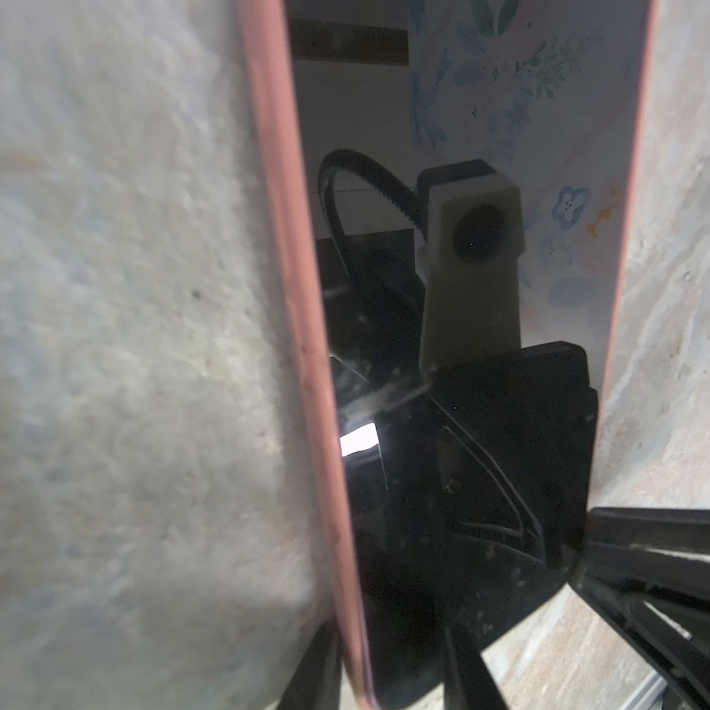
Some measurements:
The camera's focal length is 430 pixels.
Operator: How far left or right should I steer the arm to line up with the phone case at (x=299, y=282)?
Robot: 1.3cm to the left
